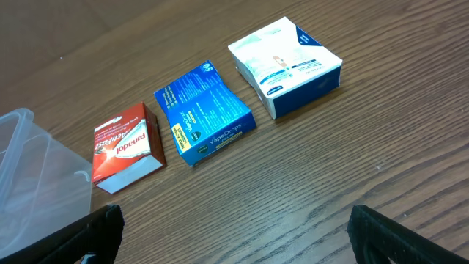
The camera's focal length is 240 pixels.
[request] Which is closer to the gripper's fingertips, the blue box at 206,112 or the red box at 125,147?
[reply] the blue box
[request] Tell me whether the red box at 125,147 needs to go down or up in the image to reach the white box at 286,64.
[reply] up
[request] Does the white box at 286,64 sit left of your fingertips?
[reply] no
